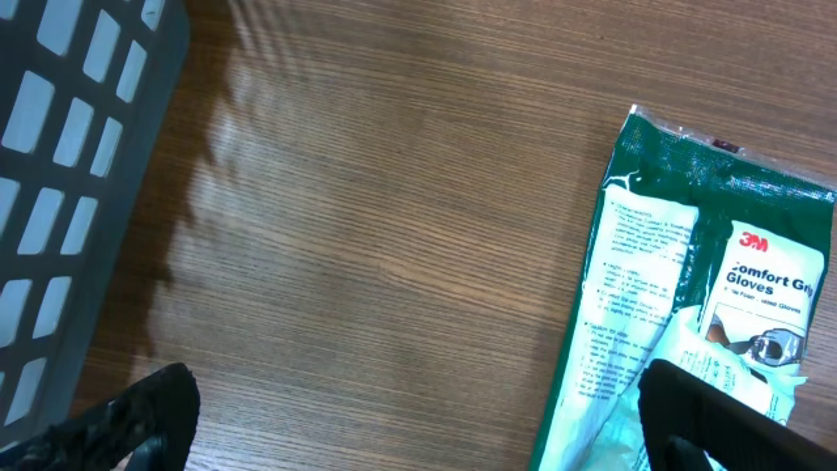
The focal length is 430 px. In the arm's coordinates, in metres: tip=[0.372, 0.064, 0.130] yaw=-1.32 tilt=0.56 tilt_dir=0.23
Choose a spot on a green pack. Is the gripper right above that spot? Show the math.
Green pack: at (710, 228)
Going straight down, the gripper lands at: (409, 324)
Gap right in the picture ~ 0.165 m
Gap up in the picture ~ 0.054 m
Picture right, in the arm's axes = (cos(yaw), sin(yaw)) = (cos(-1.32), sin(-1.32)) = (0.248, -0.969)
Picture up, in the arm's axes = (-sin(yaw), cos(yaw)) = (0.969, 0.248)
Move = gap right * picture right + gap up * picture up = 0.165 * (0.248, -0.969) + 0.054 * (0.969, 0.248) = (0.093, -0.146) m
New position = tip + move = (0.372, 0.064) + (0.093, -0.146) = (0.465, -0.082) m
Length of the move = sqrt(0.093**2 + (-0.146)**2) = 0.173 m
Lined up (within 0.02 m)? 0.173 >= 0.02, so no
